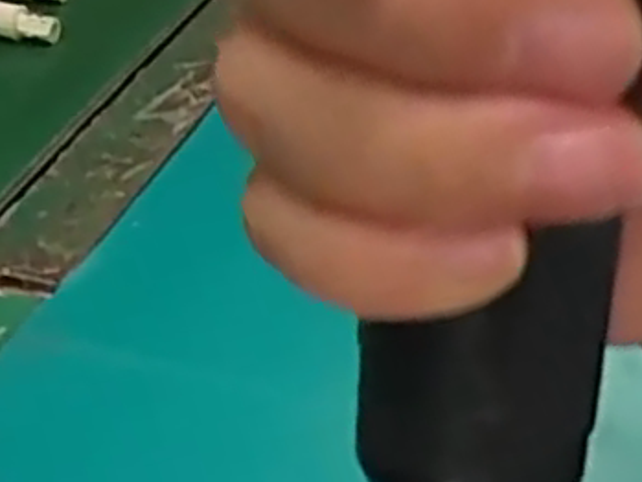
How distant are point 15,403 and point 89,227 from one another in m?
0.096

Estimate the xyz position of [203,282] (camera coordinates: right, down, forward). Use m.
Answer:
(-0.045, 0.016, 0.421)

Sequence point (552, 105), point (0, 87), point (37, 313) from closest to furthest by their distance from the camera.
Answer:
1. point (552, 105)
2. point (37, 313)
3. point (0, 87)

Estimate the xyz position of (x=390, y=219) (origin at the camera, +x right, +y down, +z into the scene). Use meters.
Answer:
(0.008, -0.002, 0.128)

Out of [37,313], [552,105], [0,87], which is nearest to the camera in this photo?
[552,105]

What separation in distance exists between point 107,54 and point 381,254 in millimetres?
558

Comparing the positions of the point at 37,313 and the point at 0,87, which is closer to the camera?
the point at 37,313

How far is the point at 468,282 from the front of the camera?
0.426 ft

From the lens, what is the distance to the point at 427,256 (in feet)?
0.424

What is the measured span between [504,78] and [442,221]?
0.018 m

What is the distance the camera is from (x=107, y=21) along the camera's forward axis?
0.673 meters

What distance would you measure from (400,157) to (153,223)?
331mm

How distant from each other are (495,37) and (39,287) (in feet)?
1.115

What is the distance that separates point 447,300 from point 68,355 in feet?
0.933

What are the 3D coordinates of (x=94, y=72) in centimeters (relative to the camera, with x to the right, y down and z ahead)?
(-13.3, -9.9, 65.4)

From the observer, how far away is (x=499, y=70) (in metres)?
0.118

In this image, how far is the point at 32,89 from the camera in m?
0.630

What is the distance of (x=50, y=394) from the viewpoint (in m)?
0.387

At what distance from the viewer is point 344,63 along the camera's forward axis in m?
0.124

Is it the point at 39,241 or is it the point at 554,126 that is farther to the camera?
the point at 39,241

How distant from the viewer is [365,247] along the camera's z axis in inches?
5.17

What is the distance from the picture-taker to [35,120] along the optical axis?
63.7cm
